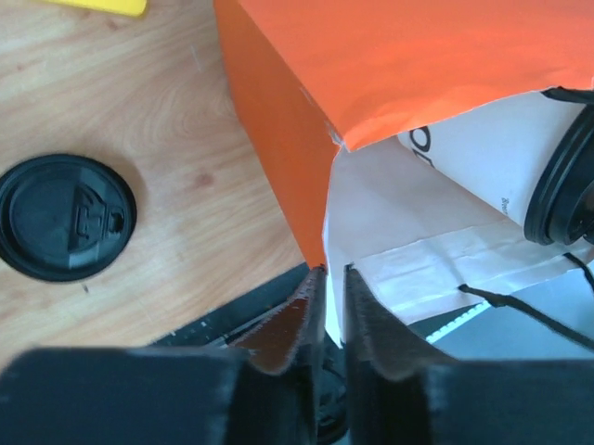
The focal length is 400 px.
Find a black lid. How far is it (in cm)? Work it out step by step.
Position in the image: (59, 210)
Edge pixels: (60, 154), (60, 281)
Size in the image = 281 − 154 = 127 px
Actual size ≈ 9.4 cm
Distance = focal length × actual size / size in the image = 400 × 9.4 / 127 = 29.6 cm
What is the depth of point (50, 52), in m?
0.311
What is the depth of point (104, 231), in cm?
30.5
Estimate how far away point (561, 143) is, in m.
0.175
